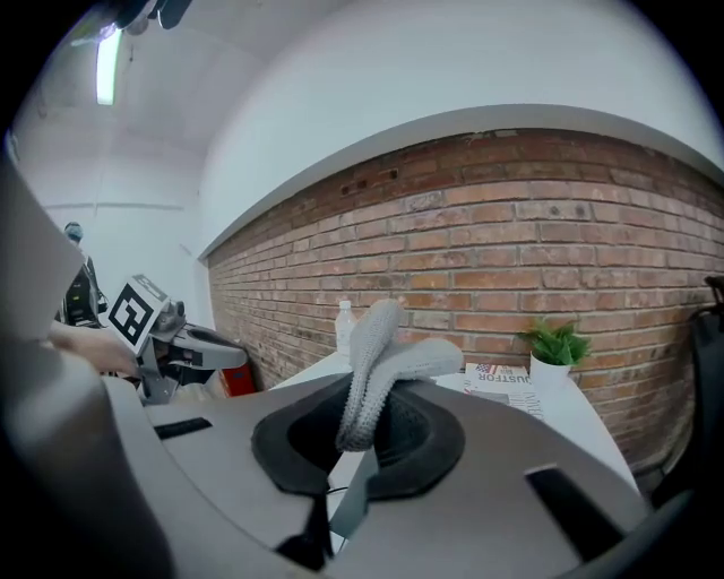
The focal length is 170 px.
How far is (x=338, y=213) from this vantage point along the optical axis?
0.62 metres

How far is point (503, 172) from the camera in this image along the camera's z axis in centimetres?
33.1

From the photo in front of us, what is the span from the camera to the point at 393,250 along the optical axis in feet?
1.72

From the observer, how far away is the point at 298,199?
74.0cm

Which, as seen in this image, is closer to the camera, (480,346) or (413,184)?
(480,346)

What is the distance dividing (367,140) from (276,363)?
122.0 centimetres

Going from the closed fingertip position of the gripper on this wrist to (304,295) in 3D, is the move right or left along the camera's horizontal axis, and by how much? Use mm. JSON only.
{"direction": "left", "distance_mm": 260}

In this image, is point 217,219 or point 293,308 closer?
point 293,308

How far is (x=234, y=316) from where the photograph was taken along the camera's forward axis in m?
1.32

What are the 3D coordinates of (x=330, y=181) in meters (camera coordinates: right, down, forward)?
(-0.132, -0.439, 0.628)

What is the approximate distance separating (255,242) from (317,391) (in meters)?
1.20

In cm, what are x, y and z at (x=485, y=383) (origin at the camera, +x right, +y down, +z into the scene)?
(29.2, 22.8, 32.4)

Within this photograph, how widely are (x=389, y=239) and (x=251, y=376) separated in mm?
1651

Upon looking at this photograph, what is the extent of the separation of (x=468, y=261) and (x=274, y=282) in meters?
0.92

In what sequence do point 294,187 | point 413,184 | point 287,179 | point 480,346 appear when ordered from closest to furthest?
point 480,346 → point 413,184 → point 287,179 → point 294,187

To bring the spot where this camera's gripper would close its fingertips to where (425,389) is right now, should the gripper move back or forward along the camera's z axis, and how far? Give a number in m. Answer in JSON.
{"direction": "back", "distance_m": 0.031}

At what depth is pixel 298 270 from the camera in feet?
2.54

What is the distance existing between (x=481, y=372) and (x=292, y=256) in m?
0.86

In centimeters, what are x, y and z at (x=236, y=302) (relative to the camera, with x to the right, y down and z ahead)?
(-107.4, 12.0, 126.1)

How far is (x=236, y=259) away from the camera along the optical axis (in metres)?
1.19

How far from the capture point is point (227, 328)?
4.935 ft

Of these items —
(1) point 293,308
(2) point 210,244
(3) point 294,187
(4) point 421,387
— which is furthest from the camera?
(2) point 210,244

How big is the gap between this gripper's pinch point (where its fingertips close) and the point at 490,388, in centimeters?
40.1

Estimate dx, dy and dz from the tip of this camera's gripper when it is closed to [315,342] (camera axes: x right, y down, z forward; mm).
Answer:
(-216, 196, 649)

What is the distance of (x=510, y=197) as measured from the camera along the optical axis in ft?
1.10

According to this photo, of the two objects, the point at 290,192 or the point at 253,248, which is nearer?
the point at 290,192

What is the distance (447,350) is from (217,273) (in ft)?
7.30
